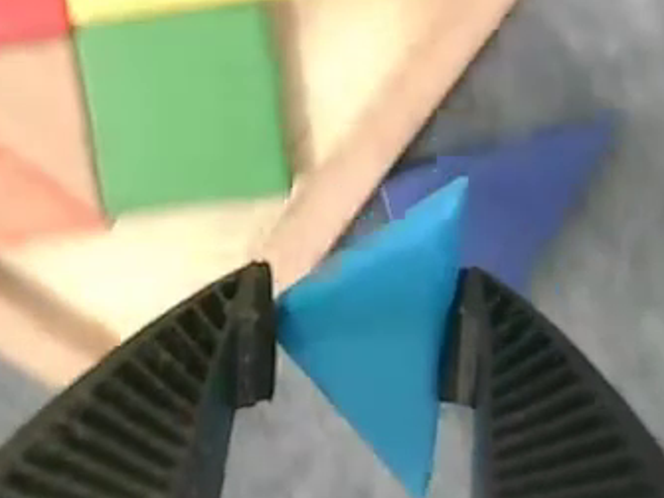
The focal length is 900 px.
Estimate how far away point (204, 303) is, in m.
0.116
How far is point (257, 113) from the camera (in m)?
0.167
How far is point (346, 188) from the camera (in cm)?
17.4
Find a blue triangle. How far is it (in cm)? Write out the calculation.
Pixel: (366, 319)
Endpoints: (281, 316), (443, 339)
Size in the image = sqrt((443 - 281)**2 + (339 - 316)**2) = 164 px
Actual size ~ 2.2 cm
Depth = focal length * actual size / size in the image = 900 * 2.2 / 164 = 12.1 cm
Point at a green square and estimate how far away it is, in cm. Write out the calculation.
Pixel: (180, 87)
Endpoints: (92, 122), (278, 96)
Size in the image = sqrt((278 - 92)**2 + (122 - 96)**2) = 188 px
Actual size ~ 3.5 cm
Depth = focal length * actual size / size in the image = 900 * 3.5 / 188 = 16.8 cm
